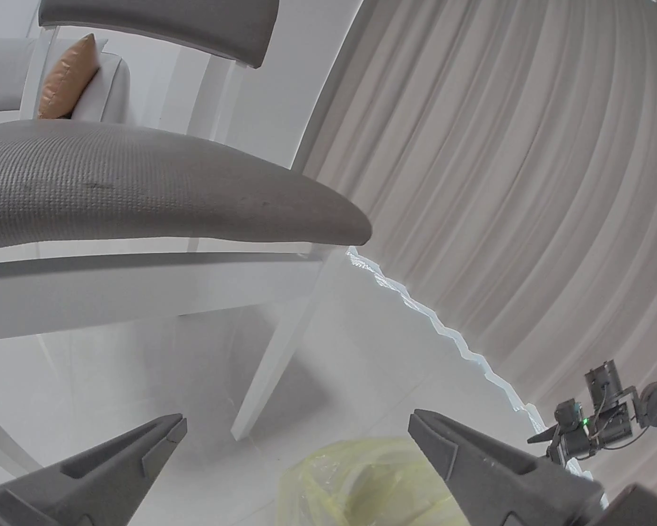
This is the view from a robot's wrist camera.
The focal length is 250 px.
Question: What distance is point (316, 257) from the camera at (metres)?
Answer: 0.23 m

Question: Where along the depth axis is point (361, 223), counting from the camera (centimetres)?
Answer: 21 cm

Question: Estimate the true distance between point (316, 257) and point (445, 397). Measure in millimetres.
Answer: 848 mm

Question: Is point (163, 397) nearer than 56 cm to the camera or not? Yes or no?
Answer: yes

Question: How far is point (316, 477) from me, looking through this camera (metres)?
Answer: 0.19 m

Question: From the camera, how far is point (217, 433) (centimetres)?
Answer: 36 cm

